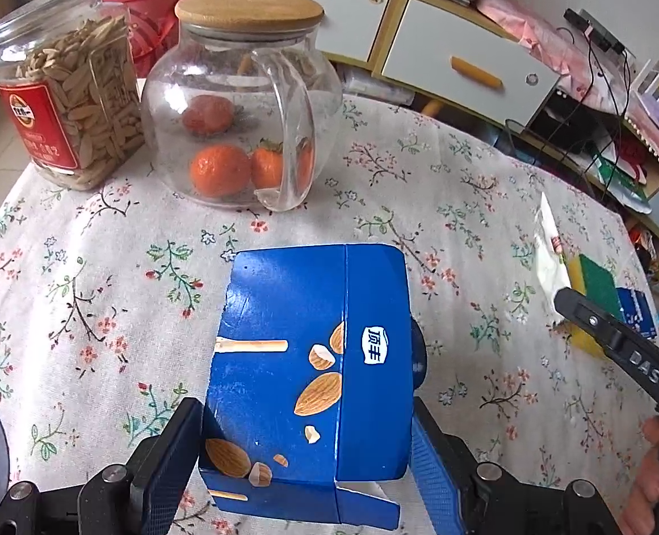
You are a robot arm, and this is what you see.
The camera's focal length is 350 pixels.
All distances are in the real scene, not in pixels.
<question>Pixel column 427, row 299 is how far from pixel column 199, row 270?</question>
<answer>15.1 cm or so.</answer>
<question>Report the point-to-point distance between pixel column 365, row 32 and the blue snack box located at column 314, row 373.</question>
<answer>The distance is about 76.5 cm.</answer>
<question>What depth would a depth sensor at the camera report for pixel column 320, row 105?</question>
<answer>Its depth is about 21.0 cm.</answer>
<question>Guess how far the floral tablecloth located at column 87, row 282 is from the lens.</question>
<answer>The depth is 17.9 cm.</answer>
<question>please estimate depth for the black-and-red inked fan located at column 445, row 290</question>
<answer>I'd need a view that shows the black-and-red inked fan, and this one doesn't.</answer>
